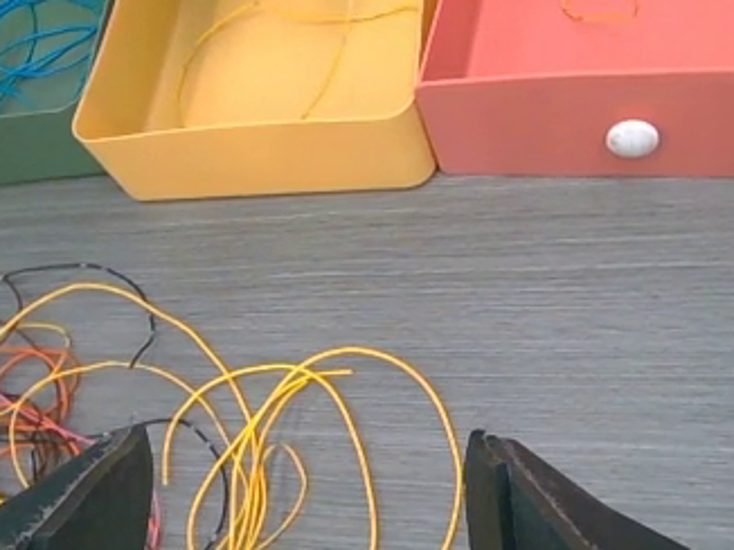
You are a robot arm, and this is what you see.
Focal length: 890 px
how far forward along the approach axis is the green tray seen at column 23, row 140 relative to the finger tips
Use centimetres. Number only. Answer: 32.0
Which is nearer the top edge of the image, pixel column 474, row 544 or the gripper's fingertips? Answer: the gripper's fingertips
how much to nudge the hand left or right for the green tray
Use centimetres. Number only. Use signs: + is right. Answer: -16.6
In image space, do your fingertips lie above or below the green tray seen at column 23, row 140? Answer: below
